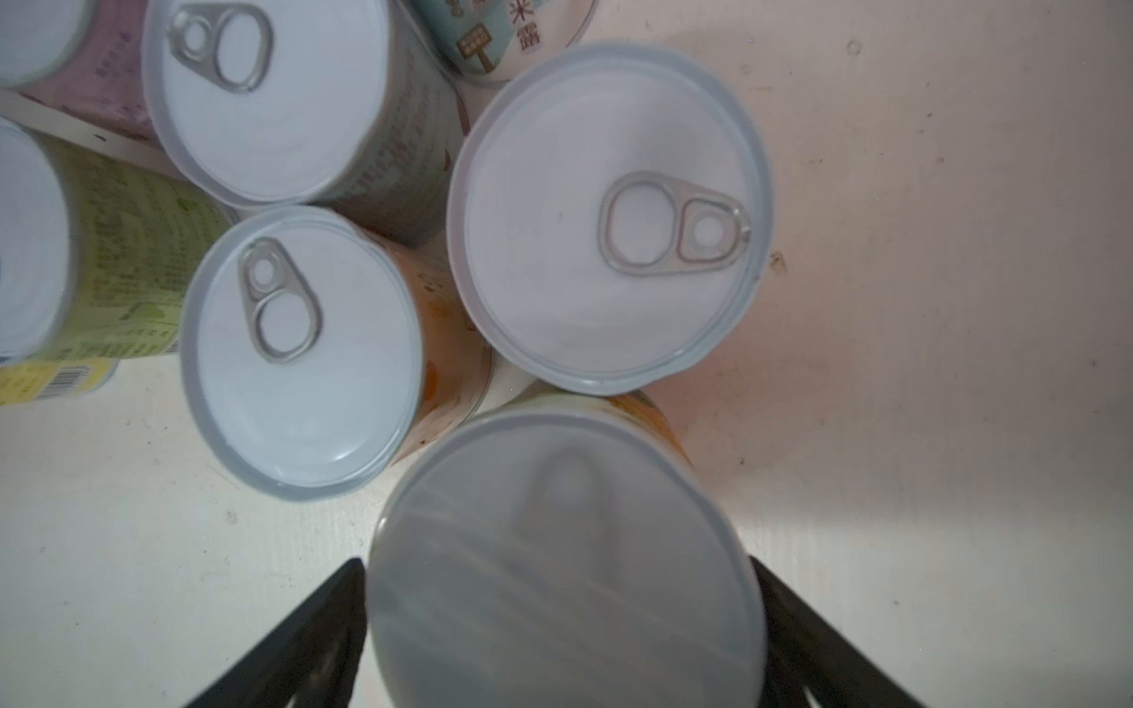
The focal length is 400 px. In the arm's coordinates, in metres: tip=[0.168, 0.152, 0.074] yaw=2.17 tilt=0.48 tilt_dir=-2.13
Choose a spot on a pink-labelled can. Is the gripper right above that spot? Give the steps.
Pink-labelled can: at (72, 50)
Where the gripper would land: (538, 579)
Error right in the picture ≈ -0.141 m
Error up in the picture ≈ 0.135 m
Picture right, in the arm's axes = (cos(yaw), sin(yaw)) = (cos(2.17), sin(2.17)) = (-0.564, 0.826)
Picture up, in the arm's axes = (-sin(yaw), cos(yaw)) = (-0.826, -0.564)
Move = error right × picture right + error up × picture up = -0.141 × (-0.564, 0.826) + 0.135 × (-0.826, -0.564) = (-0.032, -0.193) m
Target = tip + move = (0.168, 0.152) + (-0.032, -0.193) = (0.136, -0.041) m
Length of the move = √((-0.032)² + (-0.193)²) = 0.196 m
Lined up (within 0.02 m)? 0.196 ≥ 0.02, so no
